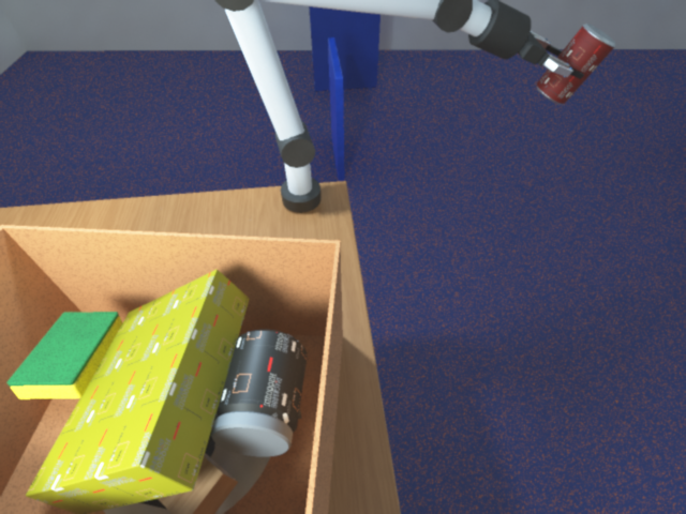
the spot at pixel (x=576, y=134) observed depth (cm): 244.2
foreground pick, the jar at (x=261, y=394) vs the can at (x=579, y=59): jar
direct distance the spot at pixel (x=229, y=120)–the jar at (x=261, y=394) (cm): 248.9
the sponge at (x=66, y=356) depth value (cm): 44.8
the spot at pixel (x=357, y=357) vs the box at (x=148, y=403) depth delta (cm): 25.5
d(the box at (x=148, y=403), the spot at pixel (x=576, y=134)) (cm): 273.0
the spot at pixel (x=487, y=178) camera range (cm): 220.2
